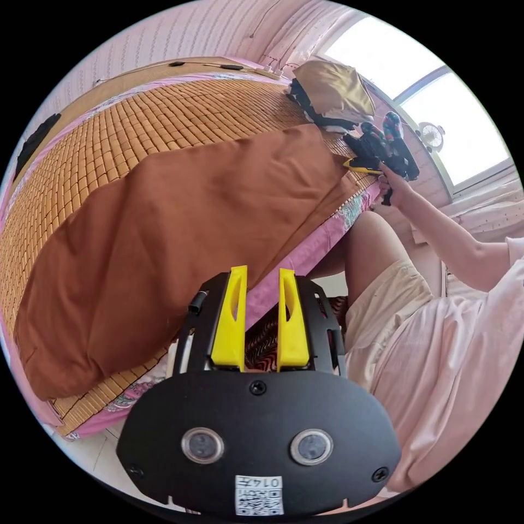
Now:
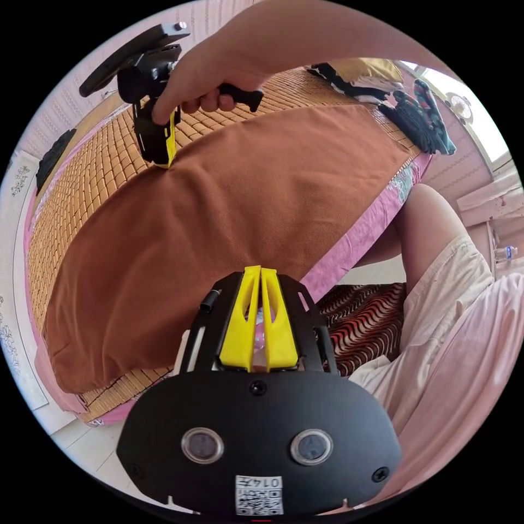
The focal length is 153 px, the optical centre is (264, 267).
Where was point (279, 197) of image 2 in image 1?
[234, 226]
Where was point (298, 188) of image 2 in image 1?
[251, 218]
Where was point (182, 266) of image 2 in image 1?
[149, 282]
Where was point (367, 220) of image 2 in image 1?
[309, 245]
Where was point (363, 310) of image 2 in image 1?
hidden
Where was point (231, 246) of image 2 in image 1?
[192, 267]
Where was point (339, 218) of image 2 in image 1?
[283, 245]
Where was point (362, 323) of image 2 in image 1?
hidden
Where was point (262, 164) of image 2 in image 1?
[223, 194]
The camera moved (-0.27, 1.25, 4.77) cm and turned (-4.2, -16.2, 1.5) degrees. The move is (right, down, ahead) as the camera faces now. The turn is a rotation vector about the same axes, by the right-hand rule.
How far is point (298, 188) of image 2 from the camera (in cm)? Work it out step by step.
Same point in image 1: (251, 218)
Lens distortion: too large to triangulate
Estimated depth ≈ 22.3 cm
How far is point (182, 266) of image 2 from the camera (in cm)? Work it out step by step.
Same point in image 1: (149, 282)
Lens distortion: too large to triangulate
Estimated depth ≈ 19.2 cm
